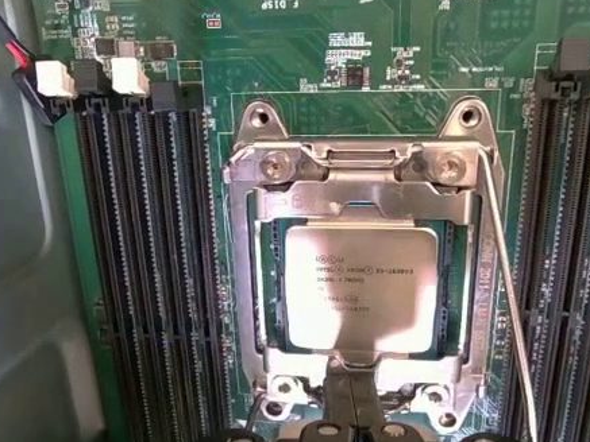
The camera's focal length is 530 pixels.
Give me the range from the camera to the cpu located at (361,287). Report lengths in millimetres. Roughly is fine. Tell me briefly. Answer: The range from the camera to the cpu located at (361,287) is 151 mm.
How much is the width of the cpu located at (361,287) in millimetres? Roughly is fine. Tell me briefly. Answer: To fit around the cpu located at (361,287), the fingers should spread 43 mm.
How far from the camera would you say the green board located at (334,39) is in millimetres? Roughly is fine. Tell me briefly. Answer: From the viewpoint of this photo, the green board located at (334,39) is 138 mm away.
